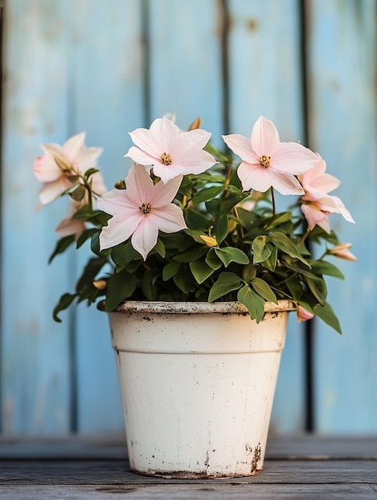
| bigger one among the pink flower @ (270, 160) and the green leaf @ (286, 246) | the pink flower |
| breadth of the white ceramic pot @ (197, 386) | 0.158m |
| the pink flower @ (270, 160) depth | 0.875m |
